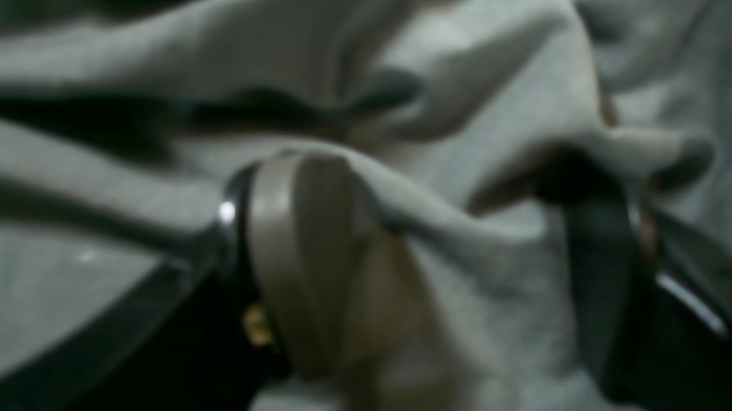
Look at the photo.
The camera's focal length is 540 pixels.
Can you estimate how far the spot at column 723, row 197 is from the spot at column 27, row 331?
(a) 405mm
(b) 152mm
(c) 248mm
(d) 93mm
(b) 152mm
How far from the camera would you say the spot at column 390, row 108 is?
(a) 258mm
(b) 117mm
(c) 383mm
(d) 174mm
(b) 117mm
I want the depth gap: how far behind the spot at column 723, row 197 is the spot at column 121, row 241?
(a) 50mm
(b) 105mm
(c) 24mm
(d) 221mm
(c) 24mm
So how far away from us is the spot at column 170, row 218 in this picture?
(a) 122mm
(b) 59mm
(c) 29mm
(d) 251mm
(a) 122mm
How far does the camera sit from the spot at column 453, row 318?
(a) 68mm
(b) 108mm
(b) 108mm
